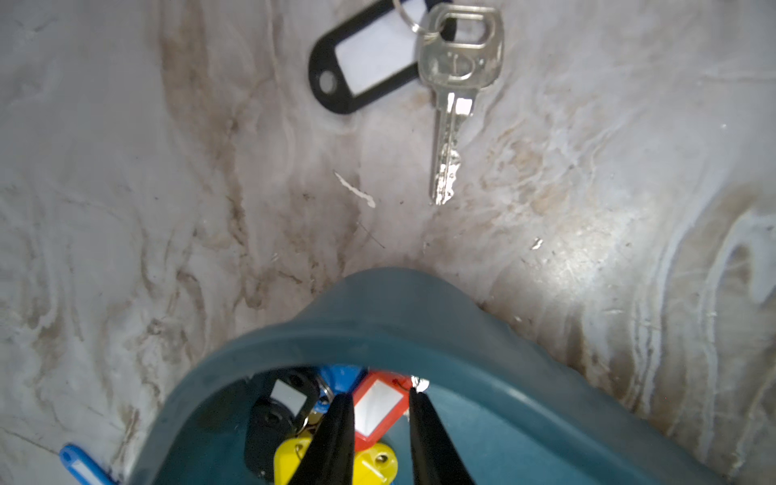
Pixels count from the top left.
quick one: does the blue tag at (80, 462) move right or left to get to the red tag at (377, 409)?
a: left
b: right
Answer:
b
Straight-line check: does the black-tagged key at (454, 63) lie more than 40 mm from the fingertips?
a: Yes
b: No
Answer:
a
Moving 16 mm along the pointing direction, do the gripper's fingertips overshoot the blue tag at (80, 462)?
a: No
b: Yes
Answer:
a
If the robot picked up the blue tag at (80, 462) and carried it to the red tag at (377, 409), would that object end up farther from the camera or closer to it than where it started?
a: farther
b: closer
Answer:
b
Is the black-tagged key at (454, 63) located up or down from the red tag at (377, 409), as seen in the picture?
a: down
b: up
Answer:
b
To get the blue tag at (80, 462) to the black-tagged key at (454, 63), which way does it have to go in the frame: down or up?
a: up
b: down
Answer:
a
